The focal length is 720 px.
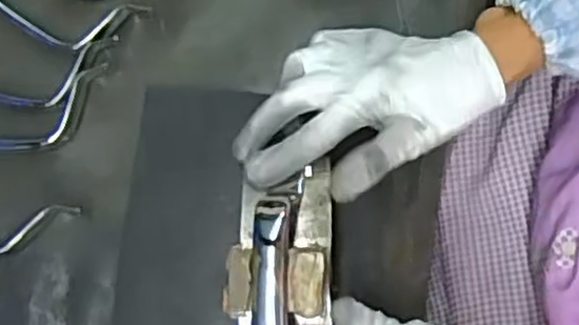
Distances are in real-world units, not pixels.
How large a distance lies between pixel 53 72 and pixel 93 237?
0.372 feet

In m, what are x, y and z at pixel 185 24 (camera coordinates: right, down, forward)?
(-0.068, -0.091, 0.481)

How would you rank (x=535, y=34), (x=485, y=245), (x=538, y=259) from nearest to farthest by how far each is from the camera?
(x=535, y=34) → (x=538, y=259) → (x=485, y=245)

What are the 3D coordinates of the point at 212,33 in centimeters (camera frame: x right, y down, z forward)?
(-5.0, -8.6, 47.9)

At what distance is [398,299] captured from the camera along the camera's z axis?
1.482ft

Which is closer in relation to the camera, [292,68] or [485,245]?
[292,68]

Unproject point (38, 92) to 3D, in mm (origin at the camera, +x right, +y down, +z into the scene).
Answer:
(-165, -47, 492)

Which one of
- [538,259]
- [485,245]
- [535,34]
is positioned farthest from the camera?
[485,245]

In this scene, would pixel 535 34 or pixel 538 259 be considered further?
pixel 538 259

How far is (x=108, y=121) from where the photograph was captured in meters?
0.477

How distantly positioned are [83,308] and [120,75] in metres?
0.149

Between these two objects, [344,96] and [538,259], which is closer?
[344,96]

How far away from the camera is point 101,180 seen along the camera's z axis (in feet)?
1.542

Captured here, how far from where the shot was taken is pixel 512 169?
53.9cm

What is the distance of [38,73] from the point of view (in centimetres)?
49.2

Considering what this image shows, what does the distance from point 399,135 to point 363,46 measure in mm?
63

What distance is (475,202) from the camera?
0.557 meters

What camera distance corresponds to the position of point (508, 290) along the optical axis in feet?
1.749

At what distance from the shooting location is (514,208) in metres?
0.539

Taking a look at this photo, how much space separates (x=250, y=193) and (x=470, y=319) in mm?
231

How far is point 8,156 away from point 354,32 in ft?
0.767

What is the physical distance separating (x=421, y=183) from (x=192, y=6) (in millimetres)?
190

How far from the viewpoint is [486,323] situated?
535mm
